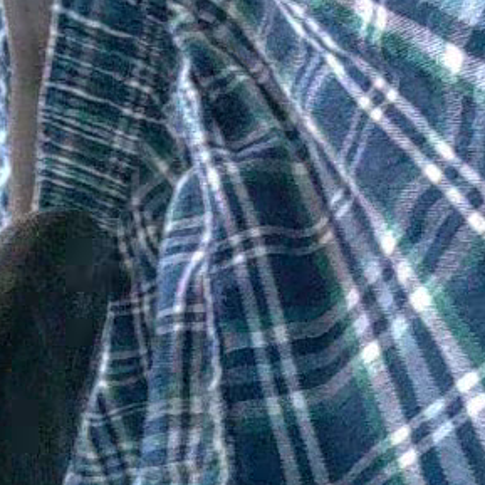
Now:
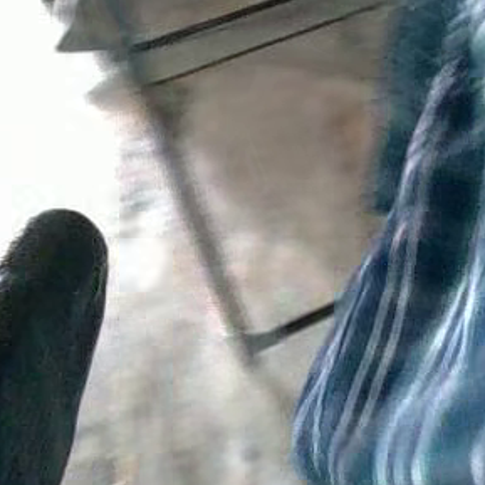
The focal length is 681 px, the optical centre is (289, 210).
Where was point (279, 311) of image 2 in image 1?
out of view
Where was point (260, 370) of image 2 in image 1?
out of view
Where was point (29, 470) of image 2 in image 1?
on the gripper
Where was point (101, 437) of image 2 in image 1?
out of view
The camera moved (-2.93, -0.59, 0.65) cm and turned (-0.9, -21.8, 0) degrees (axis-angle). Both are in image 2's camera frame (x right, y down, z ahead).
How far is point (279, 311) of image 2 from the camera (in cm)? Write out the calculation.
Match in image 1: out of view, so can't triangulate
Depth: about 92.8 cm
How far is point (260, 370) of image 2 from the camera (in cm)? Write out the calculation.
Match in image 1: out of view, so can't triangulate
Depth: about 87.7 cm
